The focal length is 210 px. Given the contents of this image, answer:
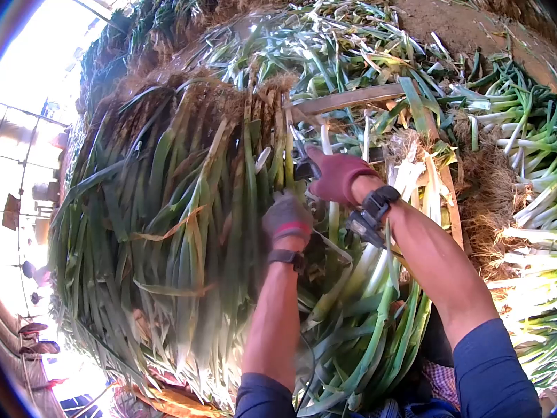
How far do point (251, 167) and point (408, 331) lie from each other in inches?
17.62

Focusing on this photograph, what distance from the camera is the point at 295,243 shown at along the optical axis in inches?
14.09

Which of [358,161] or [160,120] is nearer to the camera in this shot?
[358,161]

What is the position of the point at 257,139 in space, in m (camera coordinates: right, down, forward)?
(-0.052, -0.169, 0.503)

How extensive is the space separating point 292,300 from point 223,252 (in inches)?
6.78

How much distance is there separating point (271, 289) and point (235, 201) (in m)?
0.220

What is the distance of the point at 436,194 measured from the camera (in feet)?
1.172

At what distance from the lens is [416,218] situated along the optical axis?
0.734ft

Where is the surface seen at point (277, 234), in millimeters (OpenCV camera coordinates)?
(-3, 45, 376)

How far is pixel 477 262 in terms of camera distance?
1.530 ft

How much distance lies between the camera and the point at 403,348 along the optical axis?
0.844ft

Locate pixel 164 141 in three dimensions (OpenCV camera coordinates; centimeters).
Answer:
(-26.3, -15.4, 42.1)

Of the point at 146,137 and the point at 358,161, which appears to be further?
the point at 146,137

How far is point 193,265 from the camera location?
14.24 inches

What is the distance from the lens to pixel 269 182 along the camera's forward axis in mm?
478

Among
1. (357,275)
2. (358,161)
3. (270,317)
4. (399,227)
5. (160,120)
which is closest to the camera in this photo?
(399,227)

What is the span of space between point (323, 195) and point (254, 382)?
29.6 cm

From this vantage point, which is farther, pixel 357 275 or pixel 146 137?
pixel 146 137

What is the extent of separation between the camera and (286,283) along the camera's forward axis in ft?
1.026

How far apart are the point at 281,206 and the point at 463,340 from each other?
366 millimetres

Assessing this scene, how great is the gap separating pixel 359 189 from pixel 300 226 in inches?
5.39

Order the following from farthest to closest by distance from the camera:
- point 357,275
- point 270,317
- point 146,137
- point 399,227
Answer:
1. point 146,137
2. point 357,275
3. point 270,317
4. point 399,227

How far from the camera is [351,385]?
0.235m
